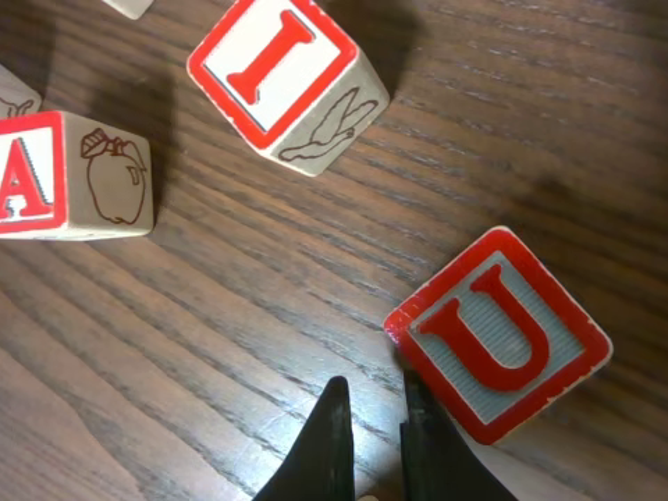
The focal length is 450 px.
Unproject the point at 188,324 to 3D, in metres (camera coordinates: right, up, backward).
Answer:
(-0.042, -0.022, -0.135)

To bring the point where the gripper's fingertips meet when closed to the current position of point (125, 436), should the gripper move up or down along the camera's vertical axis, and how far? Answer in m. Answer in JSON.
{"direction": "down", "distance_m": 0.022}

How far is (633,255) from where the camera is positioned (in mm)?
98

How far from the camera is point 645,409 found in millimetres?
97

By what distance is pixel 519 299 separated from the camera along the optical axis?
0.255ft

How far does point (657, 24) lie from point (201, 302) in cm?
13.5

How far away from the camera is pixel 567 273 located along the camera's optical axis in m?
0.102

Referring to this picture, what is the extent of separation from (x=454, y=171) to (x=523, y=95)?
0.024m

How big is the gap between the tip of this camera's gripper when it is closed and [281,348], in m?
0.037

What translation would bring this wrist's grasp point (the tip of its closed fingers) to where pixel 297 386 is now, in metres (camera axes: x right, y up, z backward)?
(-0.016, -0.003, -0.029)

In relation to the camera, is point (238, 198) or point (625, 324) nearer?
point (625, 324)

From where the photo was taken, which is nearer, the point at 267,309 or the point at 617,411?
the point at 617,411

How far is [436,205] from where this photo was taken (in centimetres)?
11.2

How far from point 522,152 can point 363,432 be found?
0.081 metres

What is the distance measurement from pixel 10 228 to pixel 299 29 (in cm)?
8.7

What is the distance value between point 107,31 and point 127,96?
23 millimetres

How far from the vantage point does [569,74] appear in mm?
103

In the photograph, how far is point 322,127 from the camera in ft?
0.330

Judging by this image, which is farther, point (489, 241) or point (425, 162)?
point (425, 162)

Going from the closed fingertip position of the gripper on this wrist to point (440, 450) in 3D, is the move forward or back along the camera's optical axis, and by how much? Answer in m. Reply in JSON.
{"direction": "back", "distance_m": 0.032}

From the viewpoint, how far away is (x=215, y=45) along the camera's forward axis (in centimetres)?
9.9

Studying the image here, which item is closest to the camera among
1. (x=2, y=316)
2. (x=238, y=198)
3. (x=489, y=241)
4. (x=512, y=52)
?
(x=489, y=241)

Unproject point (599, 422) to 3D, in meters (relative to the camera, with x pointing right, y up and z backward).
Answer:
(0.061, -0.040, -0.100)

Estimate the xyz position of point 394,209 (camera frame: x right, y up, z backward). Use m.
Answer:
(0.016, 0.011, -0.116)

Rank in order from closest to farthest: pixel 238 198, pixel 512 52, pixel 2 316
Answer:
pixel 512 52 → pixel 238 198 → pixel 2 316

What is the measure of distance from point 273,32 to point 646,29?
0.276 ft

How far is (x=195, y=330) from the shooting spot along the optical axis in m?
0.134
